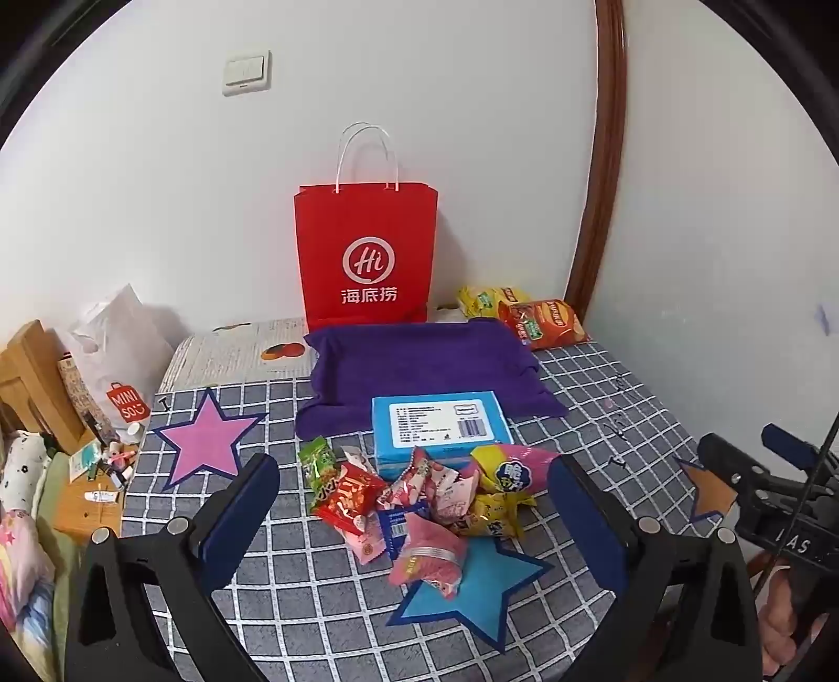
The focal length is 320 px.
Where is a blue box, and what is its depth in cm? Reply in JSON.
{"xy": [447, 425], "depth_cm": 36.4}
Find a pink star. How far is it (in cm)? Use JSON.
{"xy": [205, 441], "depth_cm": 37.4}
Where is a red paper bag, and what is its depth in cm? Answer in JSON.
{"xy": [365, 237], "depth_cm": 47.6}
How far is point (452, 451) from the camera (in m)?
0.343
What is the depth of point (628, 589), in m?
0.043
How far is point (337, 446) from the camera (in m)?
0.396
